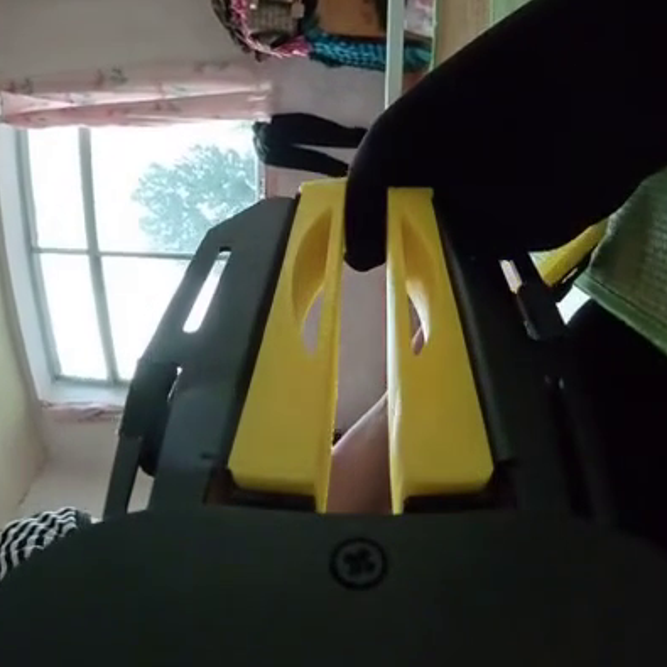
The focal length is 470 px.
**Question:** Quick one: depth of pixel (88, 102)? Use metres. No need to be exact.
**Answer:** 3.2 meters

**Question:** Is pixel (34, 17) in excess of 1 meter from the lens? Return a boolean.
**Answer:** true

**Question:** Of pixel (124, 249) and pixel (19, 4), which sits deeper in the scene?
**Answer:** pixel (124, 249)

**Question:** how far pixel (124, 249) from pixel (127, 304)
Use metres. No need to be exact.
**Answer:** 0.6 meters

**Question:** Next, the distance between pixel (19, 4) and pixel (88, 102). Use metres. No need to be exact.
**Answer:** 1.1 meters

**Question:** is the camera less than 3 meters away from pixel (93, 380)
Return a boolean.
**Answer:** false

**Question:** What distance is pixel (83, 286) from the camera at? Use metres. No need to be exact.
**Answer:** 4.5 meters

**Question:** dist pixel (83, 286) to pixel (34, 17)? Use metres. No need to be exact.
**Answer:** 2.6 meters

